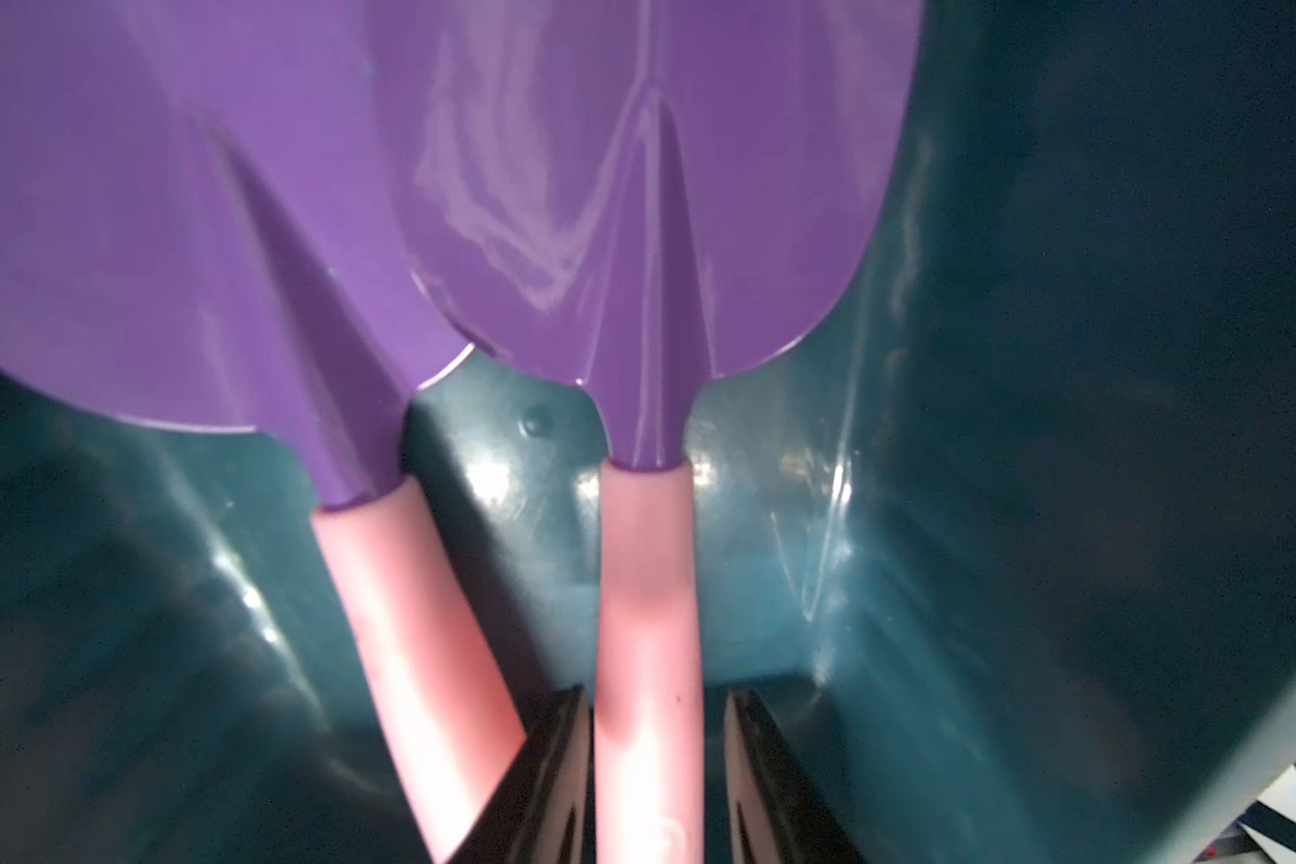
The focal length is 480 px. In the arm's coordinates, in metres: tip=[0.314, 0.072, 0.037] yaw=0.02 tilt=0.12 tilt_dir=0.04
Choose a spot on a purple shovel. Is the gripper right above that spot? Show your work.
Purple shovel: pixel (641, 160)
Going straight down, the gripper lands at: (671, 711)
Error right in the picture ≈ -0.002 m
Error up in the picture ≈ 0.090 m
Picture right, in the arm's axes = (cos(yaw), sin(yaw)) = (cos(0.02), sin(0.02)) = (1.000, 0.020)
Picture up, in the arm's axes = (-sin(yaw), cos(yaw)) = (-0.020, 1.000)
Move = error right × picture right + error up × picture up = -0.002 × (1.000, 0.020) + 0.090 × (-0.020, 1.000) = (-0.004, 0.090) m
Target = tip + move = (0.314, 0.072) + (-0.004, 0.090) = (0.310, 0.162) m
Length of the move = √((-0.004)² + 0.090²) = 0.090 m
Lined up (within 0.02 m)? 0.090 ≥ 0.02, so no
